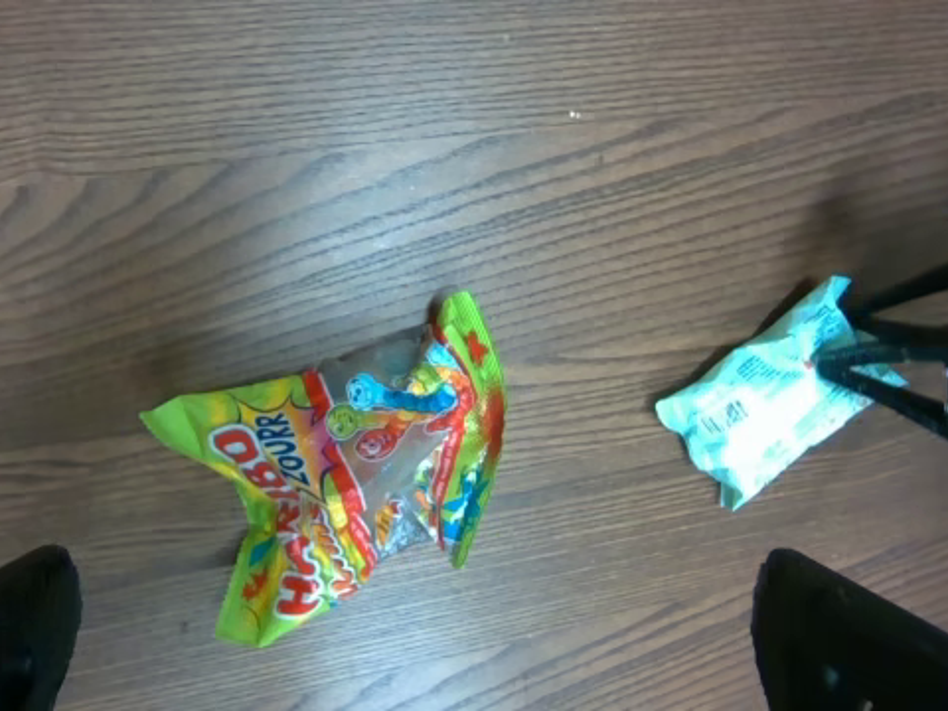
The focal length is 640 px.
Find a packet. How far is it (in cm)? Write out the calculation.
Pixel: (763, 407)
Endpoints: (748, 341), (820, 440)
Size in pixels = √((820 - 748)² + (440 - 341)²) = 122 px
True size ≈ 7.2 cm
Distance = focal length · true size / size in pixels = 640 · 7.2 / 122 = 37.8 cm
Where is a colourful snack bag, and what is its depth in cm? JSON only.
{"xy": [354, 445], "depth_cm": 28.7}
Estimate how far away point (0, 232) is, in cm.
29.3
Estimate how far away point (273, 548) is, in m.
0.302
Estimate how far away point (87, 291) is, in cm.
30.4
